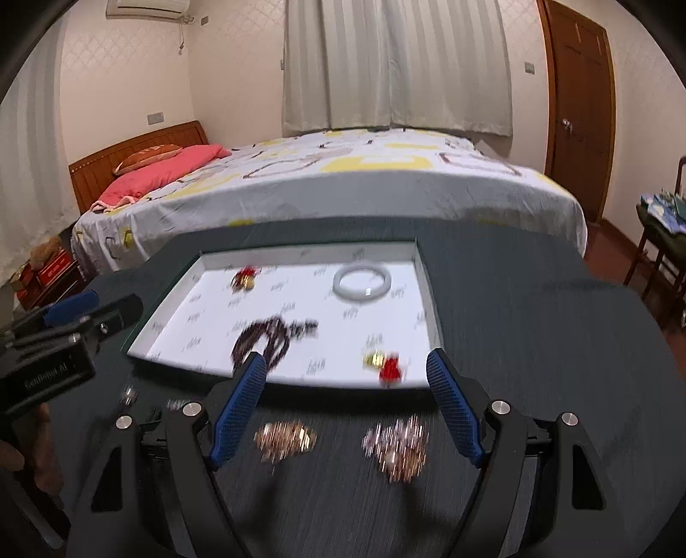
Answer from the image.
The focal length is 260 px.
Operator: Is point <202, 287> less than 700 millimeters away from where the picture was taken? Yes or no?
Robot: yes
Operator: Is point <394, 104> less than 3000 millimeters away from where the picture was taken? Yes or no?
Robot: yes
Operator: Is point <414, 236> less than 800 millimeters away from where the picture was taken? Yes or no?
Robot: yes
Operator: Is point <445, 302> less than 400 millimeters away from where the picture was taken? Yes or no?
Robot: yes
